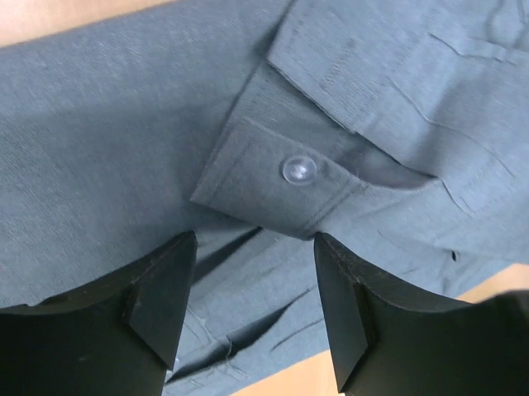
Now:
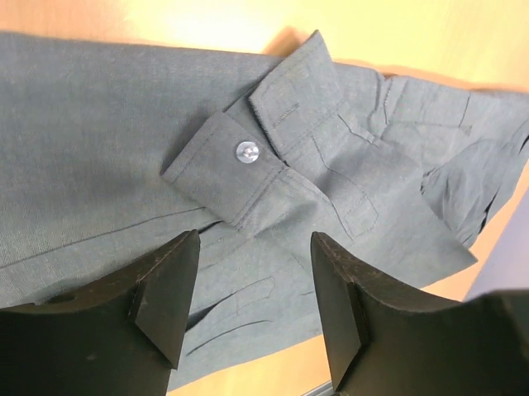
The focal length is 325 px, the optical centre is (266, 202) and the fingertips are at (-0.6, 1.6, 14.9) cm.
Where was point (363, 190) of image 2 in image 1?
[491, 149]
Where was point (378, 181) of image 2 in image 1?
[515, 130]
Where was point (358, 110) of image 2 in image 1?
[465, 14]
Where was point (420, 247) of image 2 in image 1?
out of view
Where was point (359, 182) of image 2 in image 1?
[485, 138]
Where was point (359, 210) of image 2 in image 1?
[483, 180]
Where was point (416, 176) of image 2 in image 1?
out of view
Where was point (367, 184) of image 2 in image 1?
[498, 138]
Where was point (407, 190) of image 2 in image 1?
out of view
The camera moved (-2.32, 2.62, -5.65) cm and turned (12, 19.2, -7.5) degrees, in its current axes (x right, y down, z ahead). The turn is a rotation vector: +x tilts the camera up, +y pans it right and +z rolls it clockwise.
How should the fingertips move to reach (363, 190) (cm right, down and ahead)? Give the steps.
In image 1: (491, 149)
Lens distortion: small
Without the rotation = (491, 149) rotated by (-12, -19.2, 7.5) degrees = (356, 239)
Disparity in y = 239 − 190 = 49 px
Pixels from centre = 239 − 202 = 37 px
Depth = (focal length × move down − pixels from centre × move ahead) / disparity = (325 × 2.62 − 37 × (-5.65)) / 49 = (851.5 − (-209.05)) / 49 = 1060.55 / 49 = 21.6 cm
Right of the camera = (x − centre x) × depth / focal length = (363 − 266) × 21.6 / 325 = 6.4 cm
Down from the camera = (y − centre y) × depth / focal length = (190 − 202) × 21.6 / 325 = -0.8 cm
From the fingertips = (right, down, depth) − fingertips = (6.4, -0.8, 21.6) − (-0.6, 1.6, 14.9) = (7.0, -2.4, 6.7) cm
Between the fingers? no
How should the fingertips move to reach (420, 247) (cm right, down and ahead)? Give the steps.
In image 1: out of view, so can't triangulate
Estimated depth ≈ 29.5 cm
Right of the camera ≈ 14.1 cm
Down from the camera ≈ 4.2 cm
From the fingertips = (right, down, depth) − fingertips = (14.1, 4.2, 29.5) − (-0.6, 1.6, 14.9) = (14.7, 2.6, 14.6) cm
Between the fingers? no
